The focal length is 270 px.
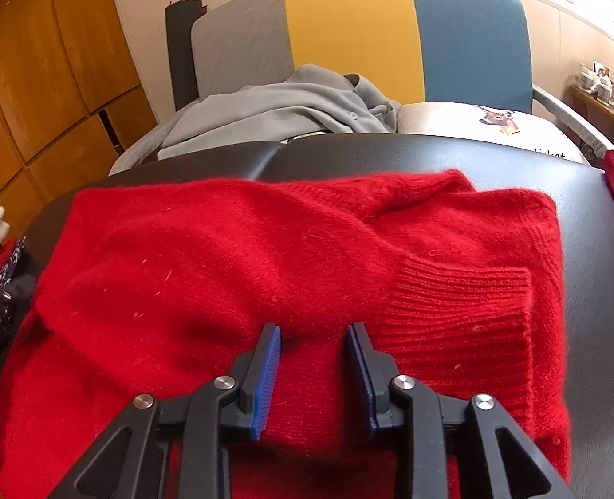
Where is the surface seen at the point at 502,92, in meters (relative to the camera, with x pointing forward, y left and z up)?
(0.550, -0.572, 0.470)

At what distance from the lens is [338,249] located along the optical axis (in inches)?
5.43

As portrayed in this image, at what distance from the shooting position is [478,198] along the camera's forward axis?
0.15 m

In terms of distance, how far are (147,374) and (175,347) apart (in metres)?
0.02

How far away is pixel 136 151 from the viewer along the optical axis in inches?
24.35

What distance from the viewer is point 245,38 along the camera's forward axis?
0.67m

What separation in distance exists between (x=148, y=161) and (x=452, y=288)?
81.7cm

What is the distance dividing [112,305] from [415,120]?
64.3 cm

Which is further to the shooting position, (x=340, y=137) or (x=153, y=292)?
(x=340, y=137)

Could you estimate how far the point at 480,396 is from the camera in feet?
0.21

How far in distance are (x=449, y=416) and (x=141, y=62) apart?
166.3 cm

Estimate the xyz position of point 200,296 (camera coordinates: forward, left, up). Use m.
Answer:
(0.126, 0.053, -0.023)

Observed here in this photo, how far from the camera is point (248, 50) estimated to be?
0.70 meters

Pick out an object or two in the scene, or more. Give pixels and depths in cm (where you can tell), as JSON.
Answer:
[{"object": "red knitted sweater", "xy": [238, 259], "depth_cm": 13.7}, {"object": "grey garment", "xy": [282, 112], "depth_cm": 56.6}, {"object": "white printed cloth", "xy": [473, 121], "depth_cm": 46.5}, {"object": "black padded table", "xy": [606, 303]}, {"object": "ribbed cuff", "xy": [460, 308], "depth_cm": 10.7}]

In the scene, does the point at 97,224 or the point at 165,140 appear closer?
the point at 97,224

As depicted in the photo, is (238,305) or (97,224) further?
(97,224)

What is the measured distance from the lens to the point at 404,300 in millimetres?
119

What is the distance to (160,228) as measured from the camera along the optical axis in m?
0.15
